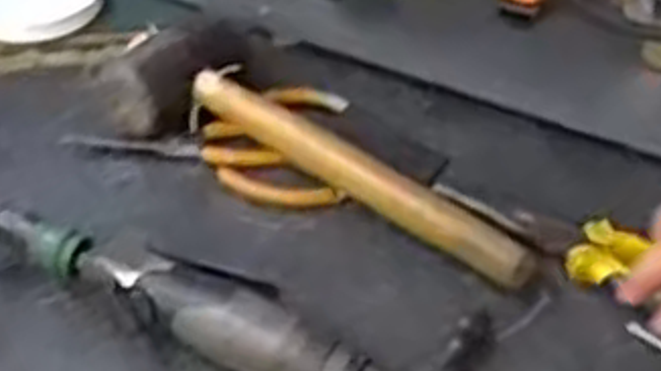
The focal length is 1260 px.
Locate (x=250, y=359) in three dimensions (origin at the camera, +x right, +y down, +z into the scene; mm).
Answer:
(-41, 89, 644)

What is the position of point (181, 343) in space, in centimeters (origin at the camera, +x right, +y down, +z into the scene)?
(-7.8, 8.3, 66.4)

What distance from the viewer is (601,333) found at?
0.694 meters

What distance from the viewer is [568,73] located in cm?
89.5

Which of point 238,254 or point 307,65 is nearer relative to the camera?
point 238,254

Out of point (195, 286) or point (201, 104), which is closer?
point (195, 286)

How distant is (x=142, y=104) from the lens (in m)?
0.767

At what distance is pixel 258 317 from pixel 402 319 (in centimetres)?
8.4

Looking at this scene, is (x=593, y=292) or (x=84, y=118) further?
(x=84, y=118)

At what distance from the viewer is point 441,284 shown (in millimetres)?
705

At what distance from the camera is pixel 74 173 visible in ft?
2.531

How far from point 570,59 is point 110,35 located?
0.322 m

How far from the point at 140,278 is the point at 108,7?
0.305m

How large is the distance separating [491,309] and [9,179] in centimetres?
29.9

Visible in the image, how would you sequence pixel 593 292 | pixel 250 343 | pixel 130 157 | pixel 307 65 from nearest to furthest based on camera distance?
1. pixel 250 343
2. pixel 593 292
3. pixel 130 157
4. pixel 307 65

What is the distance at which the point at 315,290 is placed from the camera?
706 mm

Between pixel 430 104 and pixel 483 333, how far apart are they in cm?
22.2

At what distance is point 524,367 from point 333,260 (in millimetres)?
128

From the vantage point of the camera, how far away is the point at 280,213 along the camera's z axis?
75.3 cm

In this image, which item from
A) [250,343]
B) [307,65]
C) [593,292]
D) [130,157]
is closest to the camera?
[250,343]

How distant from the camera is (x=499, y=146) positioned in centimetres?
82.2

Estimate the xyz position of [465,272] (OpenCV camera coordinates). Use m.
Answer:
(0.076, 0.049, 0.714)

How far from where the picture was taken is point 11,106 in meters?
0.827
